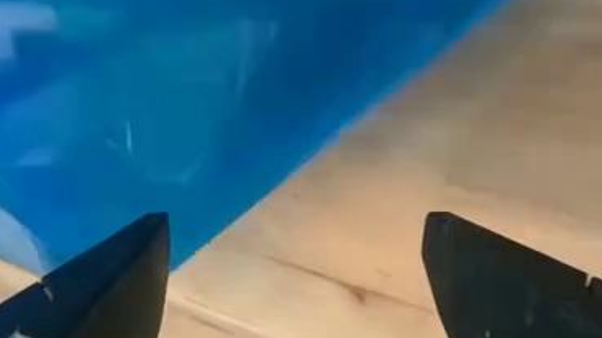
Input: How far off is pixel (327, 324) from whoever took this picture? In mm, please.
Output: 180 mm
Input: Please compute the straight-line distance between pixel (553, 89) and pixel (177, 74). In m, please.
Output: 0.088 m
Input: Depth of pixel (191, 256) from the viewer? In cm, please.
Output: 18.6 cm
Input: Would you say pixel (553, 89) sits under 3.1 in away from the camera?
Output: nope
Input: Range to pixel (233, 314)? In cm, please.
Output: 20.0 cm
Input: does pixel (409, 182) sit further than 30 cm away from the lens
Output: nope
